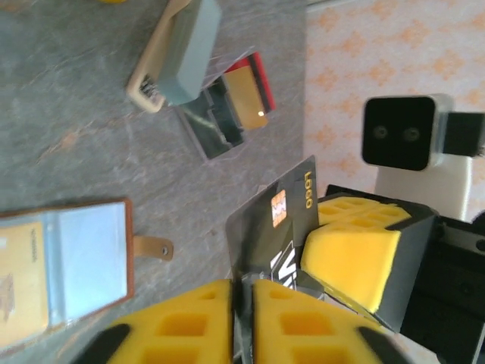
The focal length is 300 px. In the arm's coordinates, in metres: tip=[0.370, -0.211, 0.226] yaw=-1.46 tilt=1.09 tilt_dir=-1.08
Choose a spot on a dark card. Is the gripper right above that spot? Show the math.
Dark card: pixel (276, 220)
Going straight down, the gripper lands: left of the image
Gap right in the image ≈ 0.011 m
Gap up in the image ≈ 0.022 m
Image right, in the arm's axes = (cos(yaw), sin(yaw)) = (cos(-1.46), sin(-1.46)) = (0.111, -0.994)
Image up, in the arm's axes = (-sin(yaw), cos(yaw)) = (0.994, 0.111)
Move = gap right × image right + gap up × image up = 0.011 × (0.111, -0.994) + 0.022 × (0.994, 0.111) = (0.023, -0.008) m
New position = tip + move = (0.370, -0.211) + (0.023, -0.008) = (0.393, -0.219) m
Length of the move = √(0.023² + (-0.008)²) = 0.024 m
Lined up (within 0.02 m)? 0.024 ≥ 0.02, so no
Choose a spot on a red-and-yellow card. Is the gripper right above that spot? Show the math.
Red-and-yellow card: pixel (249, 89)
Going straight down, the gripper lands: left of the image
Gap right in the image ≈ 0.267 m
Gap up in the image ≈ 0.118 m
Image right, in the arm's axes = (cos(yaw), sin(yaw)) = (cos(-1.46), sin(-1.46)) = (0.111, -0.994)
Image up, in the arm's axes = (-sin(yaw), cos(yaw)) = (0.994, 0.111)
Move = gap right × image right + gap up × image up = 0.267 × (0.111, -0.994) + 0.118 × (0.994, 0.111) = (0.147, -0.252) m
New position = tip + move = (0.370, -0.211) + (0.147, -0.252) = (0.517, -0.463) m
Length of the move = √(0.147² + (-0.252)²) = 0.292 m
Lined up (within 0.02 m)? 0.292 ≥ 0.02, so no
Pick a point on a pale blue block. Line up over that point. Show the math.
Pale blue block: pixel (189, 42)
Going straight down, the gripper lands: left of the image
Gap right in the image ≈ 0.153 m
Gap up in the image ≈ 0.146 m
Image right, in the arm's axes = (cos(yaw), sin(yaw)) = (cos(-1.46), sin(-1.46)) = (0.111, -0.994)
Image up, in the arm's axes = (-sin(yaw), cos(yaw)) = (0.994, 0.111)
Move = gap right × image right + gap up × image up = 0.153 × (0.111, -0.994) + 0.146 × (0.994, 0.111) = (0.162, -0.136) m
New position = tip + move = (0.370, -0.211) + (0.162, -0.136) = (0.532, -0.347) m
Length of the move = √(0.162² + (-0.136)²) = 0.212 m
Lined up to begin with (within 0.02 m)? 0.212 ≥ 0.02, so no
